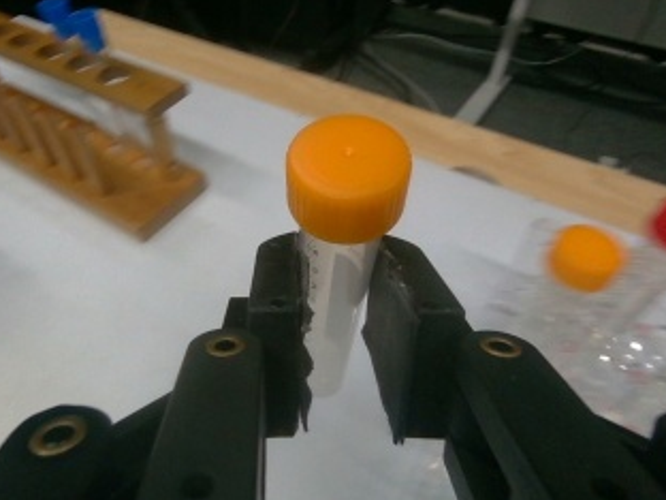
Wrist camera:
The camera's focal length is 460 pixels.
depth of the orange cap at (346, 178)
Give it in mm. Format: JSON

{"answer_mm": 62}

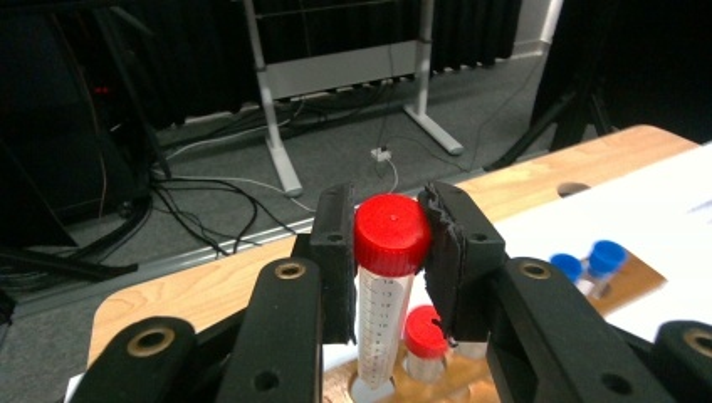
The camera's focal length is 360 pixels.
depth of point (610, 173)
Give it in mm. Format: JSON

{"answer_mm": 484}

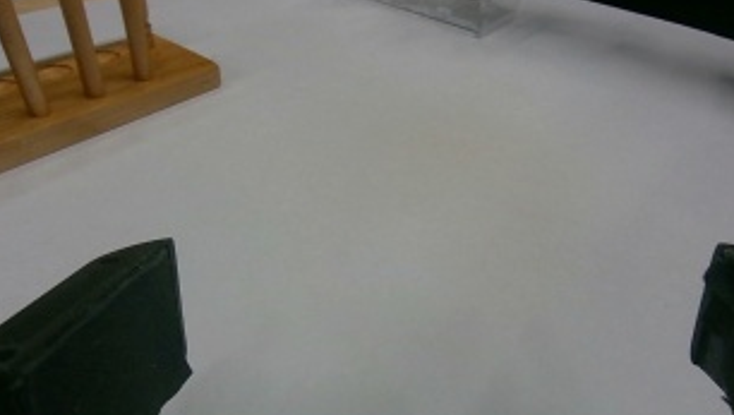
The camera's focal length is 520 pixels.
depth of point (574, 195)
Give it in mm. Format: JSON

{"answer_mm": 274}

